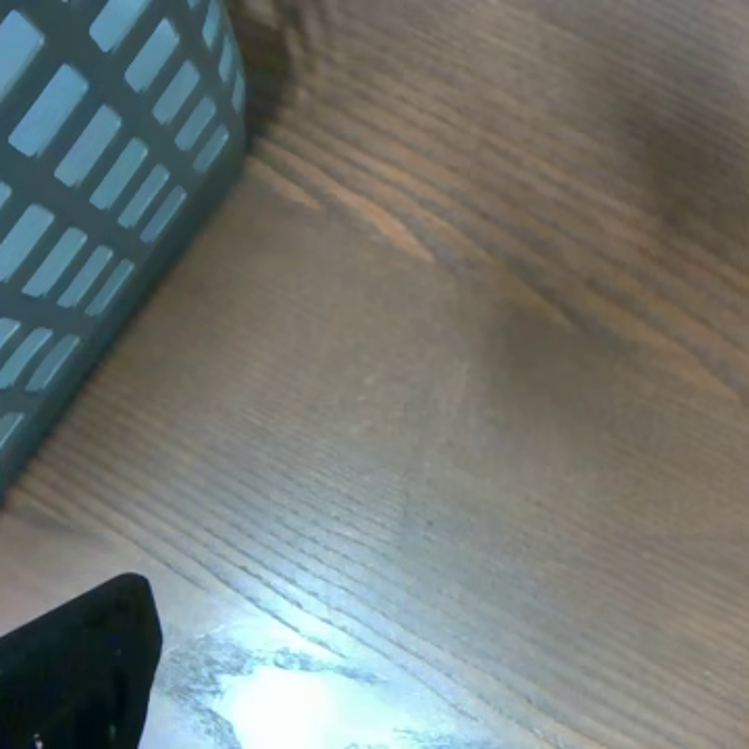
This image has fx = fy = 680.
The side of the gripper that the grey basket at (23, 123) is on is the left.
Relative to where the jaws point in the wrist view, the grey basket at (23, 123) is 5 cm up.
